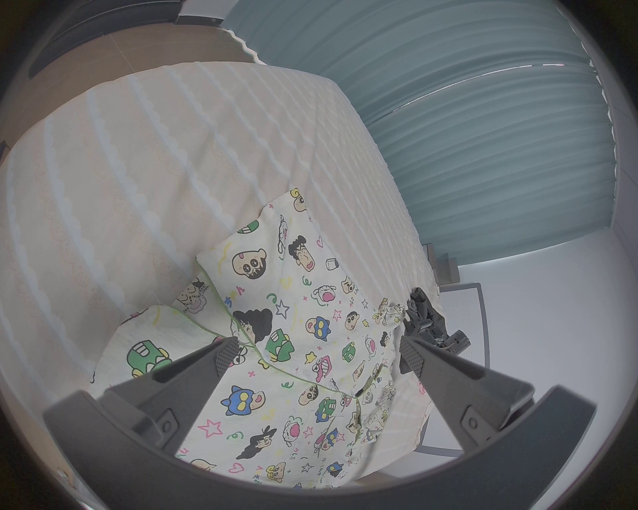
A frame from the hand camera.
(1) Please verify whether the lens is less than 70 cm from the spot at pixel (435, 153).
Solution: No.
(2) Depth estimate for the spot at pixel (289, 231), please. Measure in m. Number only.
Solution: 0.279
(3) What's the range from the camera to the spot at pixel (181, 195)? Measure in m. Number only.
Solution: 0.169
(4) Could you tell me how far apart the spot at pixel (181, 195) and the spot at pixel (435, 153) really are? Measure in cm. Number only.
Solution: 148.2
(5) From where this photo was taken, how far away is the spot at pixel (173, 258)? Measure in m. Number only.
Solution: 0.154
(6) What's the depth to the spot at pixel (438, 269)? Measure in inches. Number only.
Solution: 64.6
